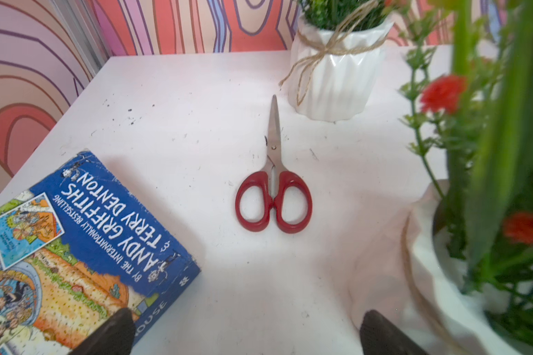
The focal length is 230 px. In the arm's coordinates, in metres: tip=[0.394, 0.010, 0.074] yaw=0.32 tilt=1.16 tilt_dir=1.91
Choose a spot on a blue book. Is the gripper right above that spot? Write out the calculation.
Blue book: at (71, 256)
Going straight down, the gripper lands at: (249, 346)
Gap right in the image ≈ -0.117 m
Gap up in the image ≈ 0.045 m
Image right, in the arm's axes = (cos(yaw), sin(yaw)) = (cos(0.32), sin(0.32)) = (0.949, 0.315)
Image up, in the arm's axes = (-sin(yaw), cos(yaw)) = (-0.315, 0.949)
Move = gap right × image right + gap up × image up = -0.117 × (0.949, 0.315) + 0.045 × (-0.315, 0.949) = (-0.125, 0.006) m
Goal = tip + move = (0.394, 0.010) + (-0.125, 0.006) = (0.269, 0.016) m
Distance to move = √((-0.125)² + 0.006²) = 0.125 m
Lined up (within 0.02 m)? 0.125 ≥ 0.02, so no
